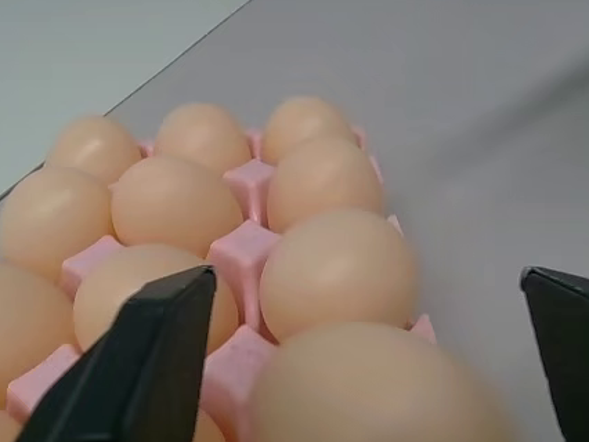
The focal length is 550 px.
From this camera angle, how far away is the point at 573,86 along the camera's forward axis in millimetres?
311

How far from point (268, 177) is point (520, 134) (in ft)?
0.48

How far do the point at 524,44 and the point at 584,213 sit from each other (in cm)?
20.1

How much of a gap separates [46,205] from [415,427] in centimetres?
13.4

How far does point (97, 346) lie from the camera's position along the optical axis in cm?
7.1

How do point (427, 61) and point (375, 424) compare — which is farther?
point (427, 61)

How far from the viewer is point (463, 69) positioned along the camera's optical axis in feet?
1.14

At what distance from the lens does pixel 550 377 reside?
0.09 m

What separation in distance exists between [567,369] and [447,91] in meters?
0.26

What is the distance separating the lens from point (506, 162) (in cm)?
25.2

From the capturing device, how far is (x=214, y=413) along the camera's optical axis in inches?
4.70

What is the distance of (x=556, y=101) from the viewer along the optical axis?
297 millimetres

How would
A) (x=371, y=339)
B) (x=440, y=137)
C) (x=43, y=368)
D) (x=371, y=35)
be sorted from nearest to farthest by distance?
1. (x=371, y=339)
2. (x=43, y=368)
3. (x=440, y=137)
4. (x=371, y=35)

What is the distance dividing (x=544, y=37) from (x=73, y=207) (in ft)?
1.11

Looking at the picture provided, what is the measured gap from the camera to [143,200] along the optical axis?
0.17m

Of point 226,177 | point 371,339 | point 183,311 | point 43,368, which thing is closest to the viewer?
point 183,311

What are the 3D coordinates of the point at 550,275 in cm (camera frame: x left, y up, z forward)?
(-4.5, -1.0, 9.3)

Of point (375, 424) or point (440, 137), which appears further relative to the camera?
point (440, 137)

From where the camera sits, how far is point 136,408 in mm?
62

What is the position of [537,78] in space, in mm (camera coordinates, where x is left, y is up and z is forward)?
(-146, 86, 326)

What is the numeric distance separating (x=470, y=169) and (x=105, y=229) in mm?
163

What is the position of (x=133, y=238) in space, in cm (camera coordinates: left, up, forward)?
(4.8, -0.5, 16.4)
